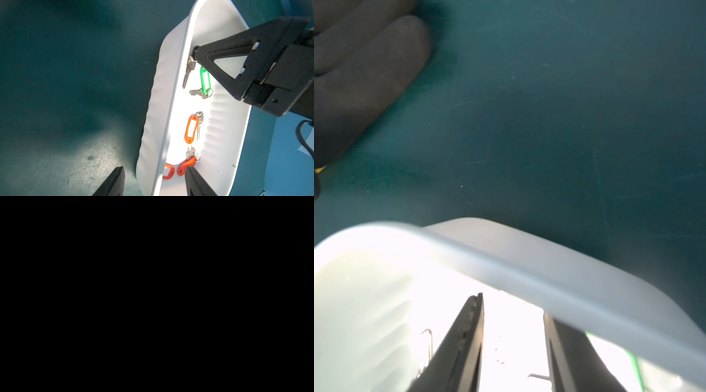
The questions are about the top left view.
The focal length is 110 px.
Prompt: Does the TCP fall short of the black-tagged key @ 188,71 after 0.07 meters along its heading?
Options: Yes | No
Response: Yes

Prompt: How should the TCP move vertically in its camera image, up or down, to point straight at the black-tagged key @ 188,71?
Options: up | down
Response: up

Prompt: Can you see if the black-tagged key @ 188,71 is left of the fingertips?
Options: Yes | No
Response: No

